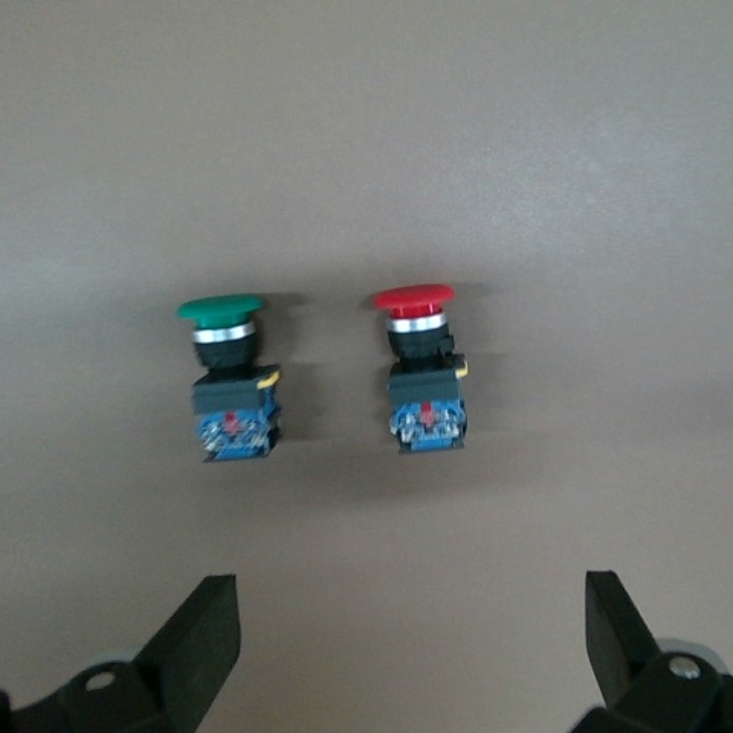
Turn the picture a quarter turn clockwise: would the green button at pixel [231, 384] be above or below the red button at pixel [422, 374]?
Above.
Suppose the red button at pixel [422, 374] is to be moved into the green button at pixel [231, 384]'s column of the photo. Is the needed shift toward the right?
No.
